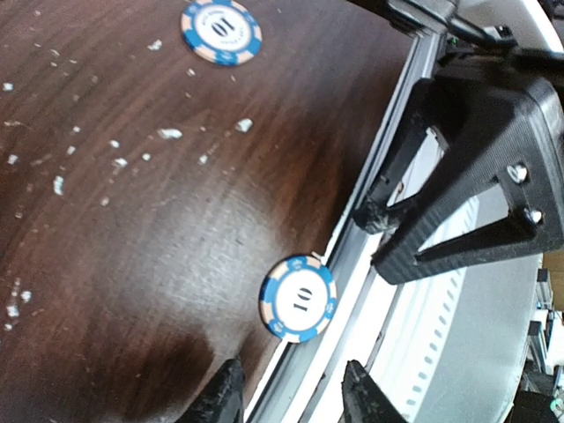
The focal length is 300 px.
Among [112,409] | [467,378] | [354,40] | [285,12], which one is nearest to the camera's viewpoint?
[112,409]

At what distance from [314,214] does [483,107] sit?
8.9cm

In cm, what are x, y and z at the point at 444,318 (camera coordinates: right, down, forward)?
(12.1, 7.7, 20.3)

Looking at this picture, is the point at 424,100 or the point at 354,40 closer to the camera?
the point at 424,100

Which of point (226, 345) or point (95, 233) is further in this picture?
point (226, 345)

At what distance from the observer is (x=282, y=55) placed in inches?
5.40

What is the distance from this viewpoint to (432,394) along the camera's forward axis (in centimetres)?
19.3

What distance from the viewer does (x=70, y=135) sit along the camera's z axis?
0.272 ft

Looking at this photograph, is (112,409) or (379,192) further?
(379,192)

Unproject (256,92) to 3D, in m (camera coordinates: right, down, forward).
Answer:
(-0.016, -0.059, 0.127)

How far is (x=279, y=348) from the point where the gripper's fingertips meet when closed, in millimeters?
33

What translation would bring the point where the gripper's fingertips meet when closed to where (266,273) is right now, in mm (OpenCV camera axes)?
(-11, -30, 32)

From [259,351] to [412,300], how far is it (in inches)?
4.41

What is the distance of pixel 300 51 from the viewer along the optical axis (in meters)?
0.14

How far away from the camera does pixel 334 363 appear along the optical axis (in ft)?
0.46

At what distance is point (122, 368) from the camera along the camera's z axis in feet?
0.29

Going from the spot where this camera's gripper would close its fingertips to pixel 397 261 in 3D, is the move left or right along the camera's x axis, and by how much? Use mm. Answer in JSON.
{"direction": "right", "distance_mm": 39}

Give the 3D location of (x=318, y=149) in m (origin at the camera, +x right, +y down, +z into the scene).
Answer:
(0.014, -0.036, 0.146)

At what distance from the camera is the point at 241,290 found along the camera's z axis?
118 mm

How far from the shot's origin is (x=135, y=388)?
8.9 centimetres

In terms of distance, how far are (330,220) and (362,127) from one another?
63 millimetres

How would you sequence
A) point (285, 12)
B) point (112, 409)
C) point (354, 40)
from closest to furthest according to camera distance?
point (112, 409) < point (285, 12) < point (354, 40)

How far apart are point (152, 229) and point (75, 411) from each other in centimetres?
7.8

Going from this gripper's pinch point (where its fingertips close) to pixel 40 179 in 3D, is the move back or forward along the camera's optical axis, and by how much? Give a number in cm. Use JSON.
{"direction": "back", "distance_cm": 1.7}

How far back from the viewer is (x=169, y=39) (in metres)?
0.10

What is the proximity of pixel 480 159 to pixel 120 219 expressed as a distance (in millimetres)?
119

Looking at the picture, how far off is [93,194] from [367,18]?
21.6 cm
